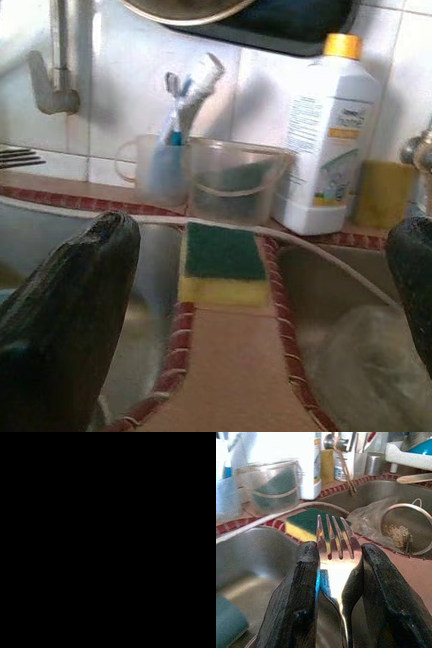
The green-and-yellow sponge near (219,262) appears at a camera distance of 31cm.
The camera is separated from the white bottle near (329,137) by 41cm.
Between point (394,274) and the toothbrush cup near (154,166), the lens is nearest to point (394,274).
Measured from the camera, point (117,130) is 51cm away.
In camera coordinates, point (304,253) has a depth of 44cm.
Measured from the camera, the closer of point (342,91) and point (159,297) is point (342,91).
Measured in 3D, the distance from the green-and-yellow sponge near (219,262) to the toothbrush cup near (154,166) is 20cm.
